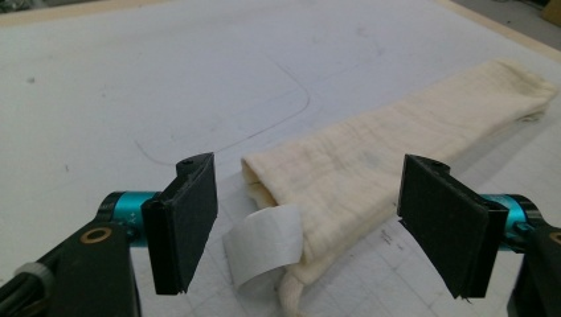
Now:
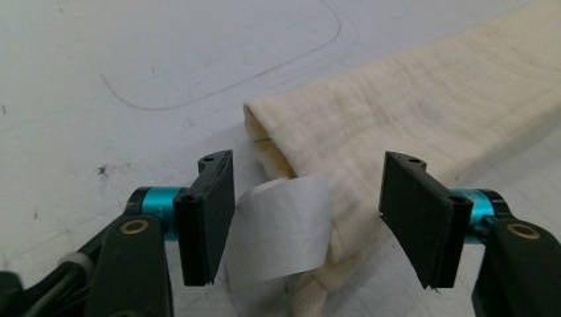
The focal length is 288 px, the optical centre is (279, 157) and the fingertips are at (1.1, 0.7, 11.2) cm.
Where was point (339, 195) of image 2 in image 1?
[308, 217]
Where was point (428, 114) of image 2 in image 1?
[371, 160]
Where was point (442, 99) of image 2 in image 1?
[381, 149]
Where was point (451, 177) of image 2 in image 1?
[388, 203]
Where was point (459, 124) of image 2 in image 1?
[392, 166]
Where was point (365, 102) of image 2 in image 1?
[326, 154]
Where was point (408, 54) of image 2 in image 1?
[356, 119]
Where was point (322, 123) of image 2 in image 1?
[295, 169]
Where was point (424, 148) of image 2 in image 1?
[368, 184]
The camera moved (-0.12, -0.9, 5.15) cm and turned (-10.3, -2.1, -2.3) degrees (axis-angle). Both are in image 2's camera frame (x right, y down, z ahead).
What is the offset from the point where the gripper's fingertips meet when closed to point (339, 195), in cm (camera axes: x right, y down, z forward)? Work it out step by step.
Same point in image 1: (308, 217)
Lens distortion: small
Corrected for the turn = (308, 217) rotated by (10.3, 2.1, 2.3) degrees = (317, 166)
Disparity in y = 166 - 195 = -29 px
Pixels from centre = 166 - 157 = 9 px
Depth = (focal length * move down - pixels from centre * move ahead) / disparity = (288 * (-0.9) - 9 * 5.15) / (-29) = (-259.2 - 46.35) / (-29) = -305.55 / (-29) = 10.5 cm
Right of the camera = (x - centre x) * depth / focal length = (339 - 279) * 10.5 / 288 = 2.2 cm
Down from the camera = (y - centre y) * depth / focal length = (195 - 157) * 10.5 / 288 = 1.4 cm
Offset = (right, down, depth) - fingertips = (2.2, 1.4, 10.5) - (1.1, 0.7, 11.2) = (1.1, 0.7, -0.7) cm
Between the fingers? yes
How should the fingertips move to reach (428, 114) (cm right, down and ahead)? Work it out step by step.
Same point in image 1: (371, 160)
Lens distortion: small
Corrected for the turn = (371, 160) rotated by (10.3, 2.1, 2.3) degrees = (385, 112)
Disparity in x = 385 - 428 = -43 px
Pixels from centre = 385 - 279 = 106 px
Depth = (focal length * move right - pixels from centre * move ahead) / disparity = (288 * (-0.12) - 106 * 5.15) / (-43) = (-34.56 - 545.9) / (-43) = -580.46 / (-43) = 13.5 cm
Right of the camera = (x - centre x) * depth / focal length = (428 - 279) * 13.5 / 288 = 7.0 cm
Down from the camera = (y - centre y) * depth / focal length = (114 - 157) * 13.5 / 288 = -2.0 cm
Offset = (right, down, depth) - fingertips = (7.0, -2.0, 13.5) - (1.1, 0.7, 11.2) = (5.9, -2.7, 2.3) cm
Between the fingers? no
